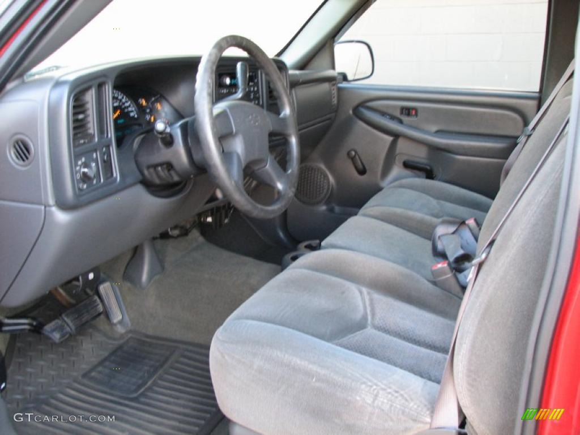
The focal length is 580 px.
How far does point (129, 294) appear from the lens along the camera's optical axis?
2.18 m

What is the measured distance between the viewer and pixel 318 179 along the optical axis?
8.88 ft

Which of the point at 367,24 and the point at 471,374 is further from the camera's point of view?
the point at 367,24

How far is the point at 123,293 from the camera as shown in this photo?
2184 mm

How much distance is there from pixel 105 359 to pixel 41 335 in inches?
8.9

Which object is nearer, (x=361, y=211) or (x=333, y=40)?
(x=361, y=211)

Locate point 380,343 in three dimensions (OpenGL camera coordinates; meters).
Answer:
(0.19, -0.26, -1.22)

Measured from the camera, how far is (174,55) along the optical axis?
1692 millimetres

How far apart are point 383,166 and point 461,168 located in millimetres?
341

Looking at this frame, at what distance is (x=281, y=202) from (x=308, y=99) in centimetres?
89

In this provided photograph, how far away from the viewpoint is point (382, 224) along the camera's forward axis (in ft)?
6.17

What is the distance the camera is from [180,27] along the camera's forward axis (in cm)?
232

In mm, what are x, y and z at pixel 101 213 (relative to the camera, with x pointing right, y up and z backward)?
(-479, 9, -1469)

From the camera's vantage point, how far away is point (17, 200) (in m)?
1.32

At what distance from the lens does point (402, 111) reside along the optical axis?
2559mm

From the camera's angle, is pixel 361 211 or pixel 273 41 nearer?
pixel 361 211

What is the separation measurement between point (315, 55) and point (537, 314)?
2.02 metres

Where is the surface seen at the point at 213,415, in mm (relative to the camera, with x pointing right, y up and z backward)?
(-232, -599, -1754)

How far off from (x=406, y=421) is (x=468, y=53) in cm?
238

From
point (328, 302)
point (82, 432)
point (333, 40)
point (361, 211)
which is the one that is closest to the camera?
point (328, 302)

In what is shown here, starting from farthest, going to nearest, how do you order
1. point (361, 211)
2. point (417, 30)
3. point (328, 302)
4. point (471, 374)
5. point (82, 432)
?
point (417, 30) > point (361, 211) > point (82, 432) > point (328, 302) > point (471, 374)

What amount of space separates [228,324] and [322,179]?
60.6 inches

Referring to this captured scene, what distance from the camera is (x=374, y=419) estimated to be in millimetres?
976
